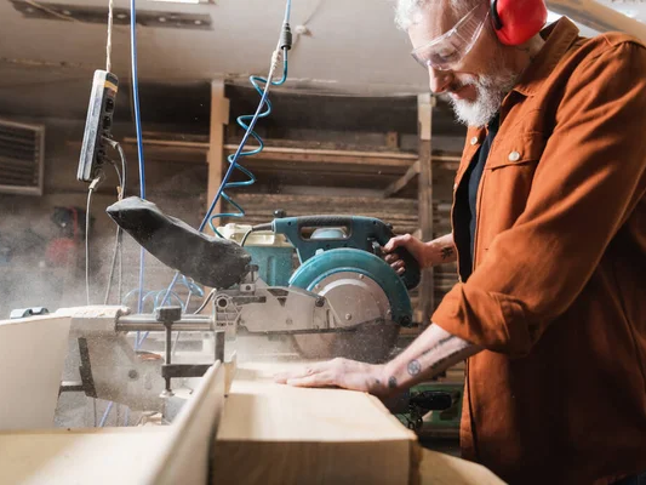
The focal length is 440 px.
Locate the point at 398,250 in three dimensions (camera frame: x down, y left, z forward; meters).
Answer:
(0.02, -0.24, 1.38)

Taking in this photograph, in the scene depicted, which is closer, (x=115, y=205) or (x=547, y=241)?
(x=547, y=241)

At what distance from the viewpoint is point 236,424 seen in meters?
0.50

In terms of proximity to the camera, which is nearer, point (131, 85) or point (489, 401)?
point (489, 401)

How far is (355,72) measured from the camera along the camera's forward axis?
96.7 inches

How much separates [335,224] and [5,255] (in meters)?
2.40

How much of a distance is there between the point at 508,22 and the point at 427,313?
180cm

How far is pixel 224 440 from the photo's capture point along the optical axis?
443mm

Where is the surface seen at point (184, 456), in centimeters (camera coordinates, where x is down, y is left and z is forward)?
(17, 11, 35)

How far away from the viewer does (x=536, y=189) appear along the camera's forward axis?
0.64 meters

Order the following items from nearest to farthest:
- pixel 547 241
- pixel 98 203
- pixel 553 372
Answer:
pixel 547 241 < pixel 553 372 < pixel 98 203

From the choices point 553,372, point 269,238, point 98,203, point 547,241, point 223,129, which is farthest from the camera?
point 98,203

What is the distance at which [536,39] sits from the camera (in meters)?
0.88

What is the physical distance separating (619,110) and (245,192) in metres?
2.53

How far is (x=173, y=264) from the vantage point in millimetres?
929

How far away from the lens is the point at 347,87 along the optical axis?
8.59 feet

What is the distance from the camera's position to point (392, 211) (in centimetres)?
247

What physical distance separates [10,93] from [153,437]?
308cm

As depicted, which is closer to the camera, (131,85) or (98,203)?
(131,85)

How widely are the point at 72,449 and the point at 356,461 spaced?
0.42 m

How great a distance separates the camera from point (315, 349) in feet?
3.95

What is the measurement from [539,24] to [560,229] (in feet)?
1.44

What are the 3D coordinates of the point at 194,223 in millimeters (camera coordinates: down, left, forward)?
(-113, 773, 2653)
